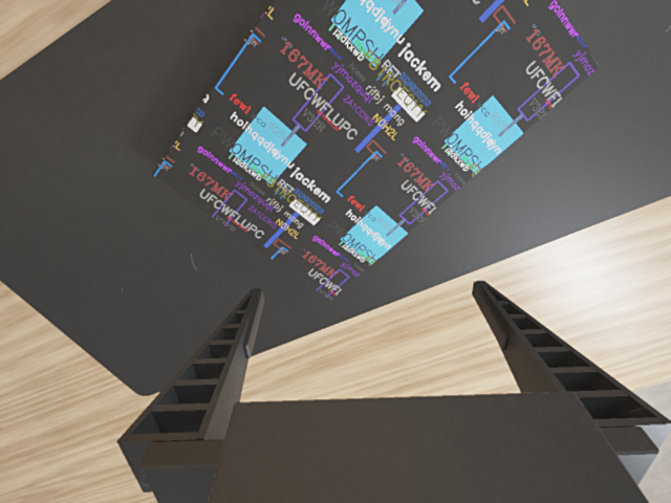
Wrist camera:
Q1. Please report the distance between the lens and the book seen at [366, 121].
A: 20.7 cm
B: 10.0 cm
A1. A

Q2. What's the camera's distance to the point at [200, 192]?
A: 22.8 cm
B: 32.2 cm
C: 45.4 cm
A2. A

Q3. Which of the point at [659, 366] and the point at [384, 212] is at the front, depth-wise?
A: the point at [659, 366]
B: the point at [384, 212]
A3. B

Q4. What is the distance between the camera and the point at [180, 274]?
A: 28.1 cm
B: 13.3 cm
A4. A

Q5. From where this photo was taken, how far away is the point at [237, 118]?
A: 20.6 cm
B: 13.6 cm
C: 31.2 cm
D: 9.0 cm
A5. A

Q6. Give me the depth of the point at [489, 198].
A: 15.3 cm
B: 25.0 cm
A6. B

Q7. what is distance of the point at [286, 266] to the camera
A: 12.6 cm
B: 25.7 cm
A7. B

